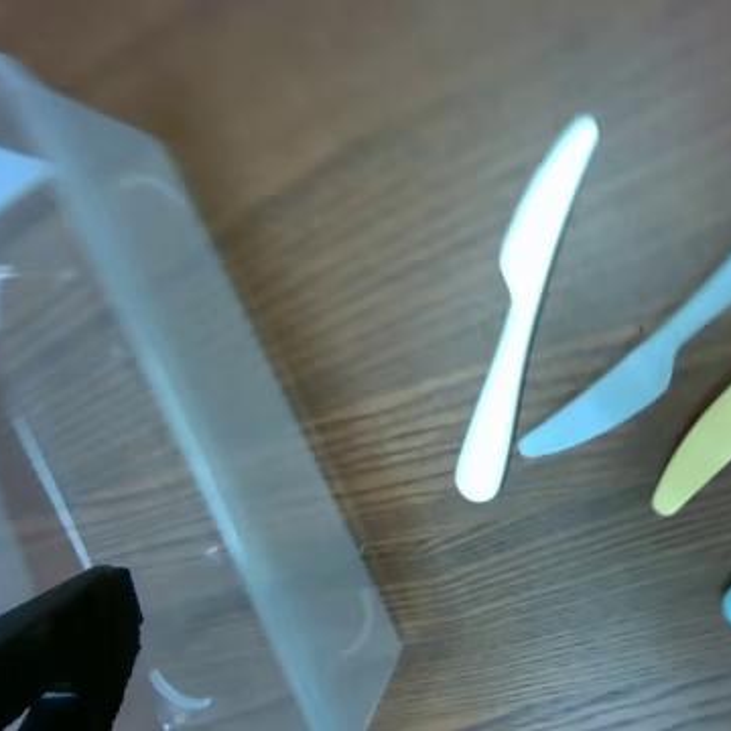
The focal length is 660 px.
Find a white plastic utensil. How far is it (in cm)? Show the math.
Position in the image: (533, 236)
Endpoints: (465, 496), (568, 126)
Size in the image = sqrt((568 - 465)^2 + (496 - 126)^2) = 384 px
True size: about 17.3 cm
Depth = focal length * true size / size in the image = 660 * 17.3 / 384 = 29.7 cm
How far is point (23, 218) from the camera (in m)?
0.365
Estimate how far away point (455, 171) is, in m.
0.299
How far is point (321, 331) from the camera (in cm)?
32.5
